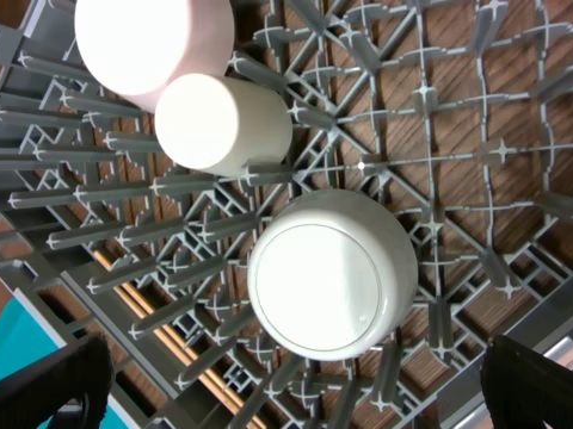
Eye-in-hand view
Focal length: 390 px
* **further back: the point at [51, 303] or the point at [161, 360]:** The point at [51, 303].
* **the point at [288, 187] or the tabletop @ [519, 123] farther away:** The point at [288, 187].
* **distance the whitish bowl @ [327, 274] to the cup @ [220, 119]:** 4.4 inches.
* **depth at the whitish bowl @ [327, 274]:** 9.3 inches.
* **lens-to-pink bowl @ [149, 43] distance:** 10.3 inches.
